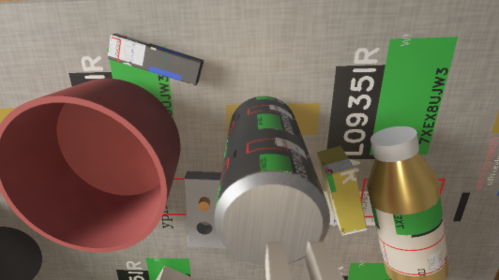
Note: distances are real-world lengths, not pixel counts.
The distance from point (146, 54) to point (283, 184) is 6.0in.
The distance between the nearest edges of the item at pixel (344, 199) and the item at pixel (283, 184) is 0.9in.
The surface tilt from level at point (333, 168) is 89°.
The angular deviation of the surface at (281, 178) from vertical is 45°.
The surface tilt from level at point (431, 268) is 11°.
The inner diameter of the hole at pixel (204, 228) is 0.6in.
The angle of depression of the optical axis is 68°.
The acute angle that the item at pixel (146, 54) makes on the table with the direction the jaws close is 16°.
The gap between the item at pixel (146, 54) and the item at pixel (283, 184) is 1.4in.
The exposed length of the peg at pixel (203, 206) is 0.3in.
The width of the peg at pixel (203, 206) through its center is 0.4in.
